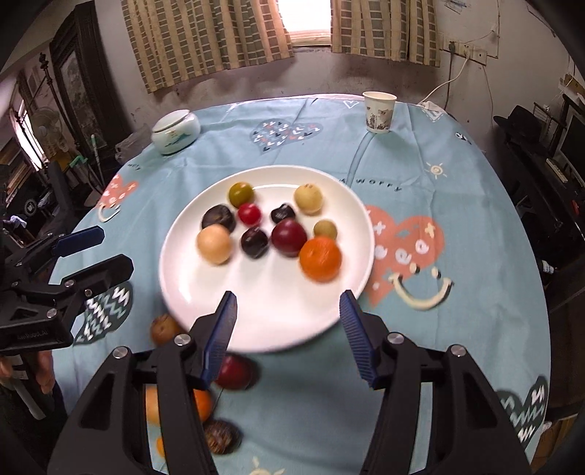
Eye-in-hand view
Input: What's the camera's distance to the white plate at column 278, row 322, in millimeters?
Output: 216mm
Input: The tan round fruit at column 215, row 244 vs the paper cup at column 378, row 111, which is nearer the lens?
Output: the tan round fruit
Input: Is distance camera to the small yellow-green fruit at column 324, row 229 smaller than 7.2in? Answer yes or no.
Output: no
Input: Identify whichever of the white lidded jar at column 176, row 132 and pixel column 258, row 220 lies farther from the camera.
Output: the white lidded jar at column 176, row 132
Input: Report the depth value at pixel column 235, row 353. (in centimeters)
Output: 18.2cm
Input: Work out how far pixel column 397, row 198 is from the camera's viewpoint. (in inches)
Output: 11.6in
